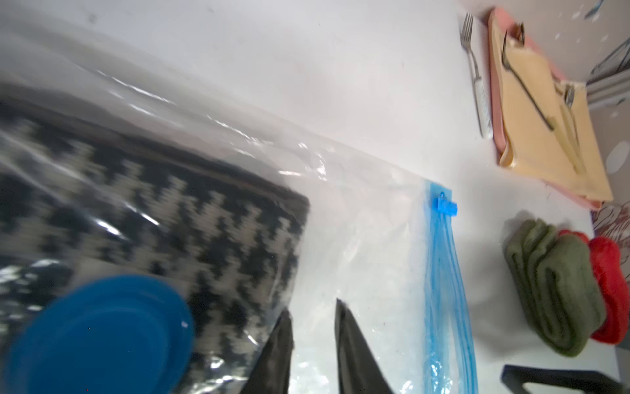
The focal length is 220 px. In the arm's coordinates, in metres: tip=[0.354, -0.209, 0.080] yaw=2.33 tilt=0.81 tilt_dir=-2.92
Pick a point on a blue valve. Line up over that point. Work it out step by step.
Blue valve: pixel (447, 207)
Going straight down, the gripper lands at: (286, 300)
Gap right in the image: about 0.193 m
Gap up in the image: about 0.062 m
Image right, in the arm's axes = (cos(yaw), sin(yaw)) = (cos(2.33), sin(2.33)) = (-0.688, 0.725)
Image up, in the arm's axes = (-sin(yaw), cos(yaw)) = (-0.725, -0.688)
Move = gap right * image right + gap up * image up = 0.193 * (-0.688, 0.725) + 0.062 * (-0.725, -0.688) = (-0.178, 0.097) m
New position = tip + move = (0.354, -0.209) + (-0.178, 0.097) = (0.176, -0.112) m
Distance to move = sqrt((-0.178)^2 + 0.097^2) = 0.203 m
Lined up before the move (within 0.02 m)? 0.203 >= 0.02, so no
